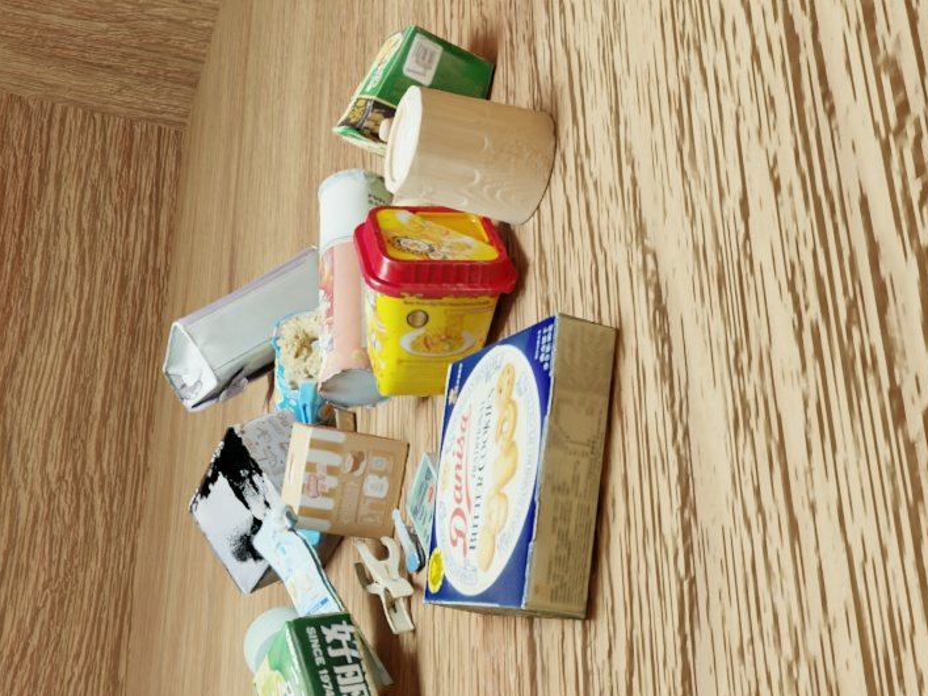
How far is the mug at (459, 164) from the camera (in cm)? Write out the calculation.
Opposite edges: (386, 140), (551, 173)
Actual size parallel to the image plane ~ 12.7 cm
Size in the image = sqrt((551 - 386)**2 + (173 - 140)**2) = 168 px
Focal length ~ 1200 px
Depth = focal length * actual size / size in the image = 1200 * 12.7 / 168 = 90.7 cm
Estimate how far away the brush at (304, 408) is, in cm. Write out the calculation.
Opposite edges: (292, 314), (310, 544)
Actual size parallel to the image plane ~ 23.1 cm
Size in the image = sqrt((310 - 292)**2 + (544 - 314)**2) = 231 px
Depth = focal length * actual size / size in the image = 1200 * 23.1 / 231 = 120.0 cm
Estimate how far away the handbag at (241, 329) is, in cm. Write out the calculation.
Opposite edges: (164, 374), (319, 289)
Actual size parallel to the image plane ~ 20.4 cm
Size in the image = sqrt((319 - 164)**2 + (374 - 289)**2) = 177 px
Depth = focal length * actual size / size in the image = 1200 * 20.4 / 177 = 138.3 cm
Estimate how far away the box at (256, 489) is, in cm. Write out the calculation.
Opposite edges: (226, 429), (279, 579)
Actual size parallel to the image plane ~ 17.2 cm
Size in the image = sqrt((279 - 226)**2 + (579 - 429)**2) = 159 px
Depth = focal length * actual size / size in the image = 1200 * 17.2 / 159 = 129.8 cm
